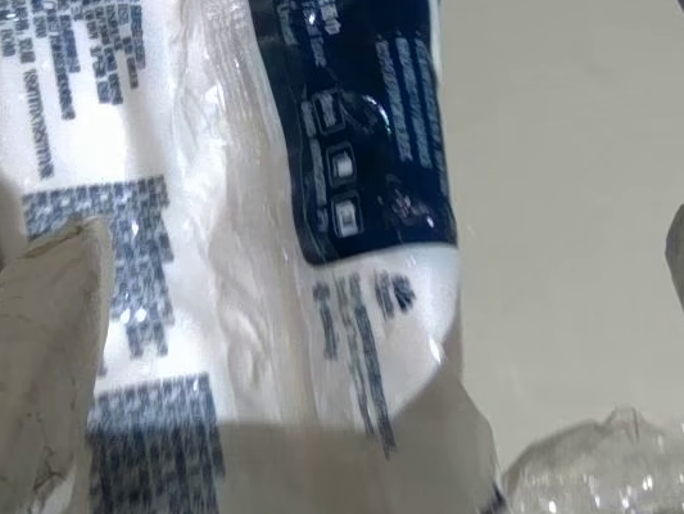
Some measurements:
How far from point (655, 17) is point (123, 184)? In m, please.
about 0.190 m
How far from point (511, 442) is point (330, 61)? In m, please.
about 0.110 m
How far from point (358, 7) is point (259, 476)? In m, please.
about 0.100 m
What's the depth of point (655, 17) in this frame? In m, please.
about 0.272 m
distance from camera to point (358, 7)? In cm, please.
about 17.8 cm
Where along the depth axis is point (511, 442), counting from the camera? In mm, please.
about 218 mm
